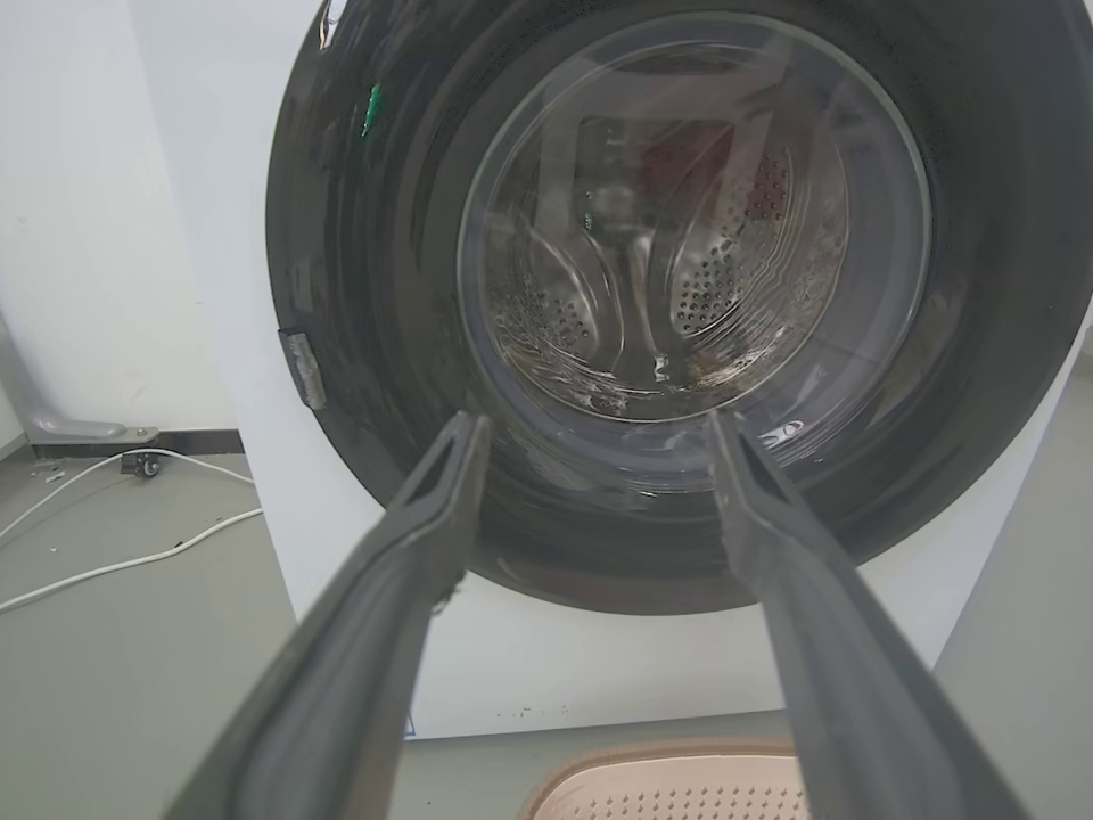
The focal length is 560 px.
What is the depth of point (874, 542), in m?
0.417
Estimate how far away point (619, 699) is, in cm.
54.0
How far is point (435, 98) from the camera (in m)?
0.279
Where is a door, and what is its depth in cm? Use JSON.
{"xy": [598, 424], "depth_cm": 44.1}
